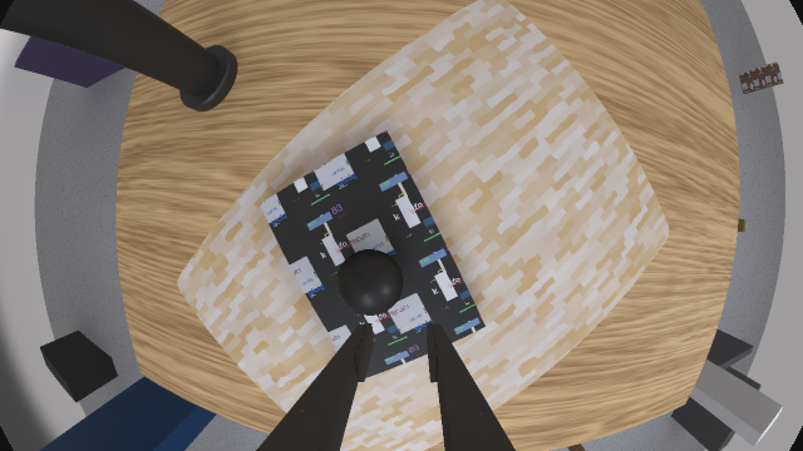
Looking down the gripper's axis, how far ahead of the tips is the book @ [385, 221] (mm)? Just the number. 144
Estimate depth: the ball @ [369, 282]. In mm, please. Just the number. 205
Would you say the ball @ [369, 282] is left or right of the gripper? left
how far left-right is the book @ [385, 221] relative to the hand
In mm, please. left 19
Homework: given the wrist camera view, must the robot's hand move up or down to point directly at pixel [439, 24]? up
In the image from the wrist camera, what shift lines the gripper up on pixel [560, 120] (mm)? right 173, up 150
Sideways, where's pixel [439, 24] compared to the fingertips (mm)? right 38
How far is pixel [225, 300] from the end of the gripper fingers (mm)? Just the number. 286
